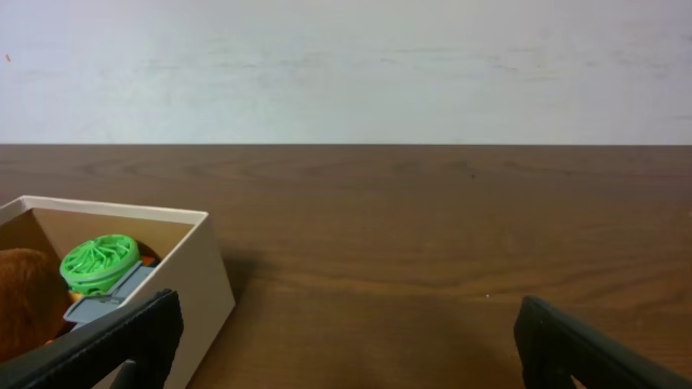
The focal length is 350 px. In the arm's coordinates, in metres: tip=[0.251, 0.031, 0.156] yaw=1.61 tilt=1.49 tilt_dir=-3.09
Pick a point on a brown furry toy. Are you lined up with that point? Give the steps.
Brown furry toy: at (35, 295)
Where the gripper would land, going straight down: below the image
Error right in the image ≈ -0.225 m
Error up in the image ≈ 0.110 m
Image right, in the arm's axes = (cos(yaw), sin(yaw)) = (cos(1.61), sin(1.61)) = (-0.039, 0.999)
Image up, in the arm's axes = (-sin(yaw), cos(yaw)) = (-0.999, -0.039)
Move = error right · image right + error up · image up = -0.225 · (-0.039, 0.999) + 0.110 · (-0.999, -0.039) = (-0.101, -0.229) m
Goal = tip + move = (0.251, 0.031) + (-0.101, -0.229) = (0.150, -0.198) m
Length of the move = √((-0.101)² + (-0.229)²) = 0.250 m
Lined up (within 0.02 m)? 0.250 ≥ 0.02, so no
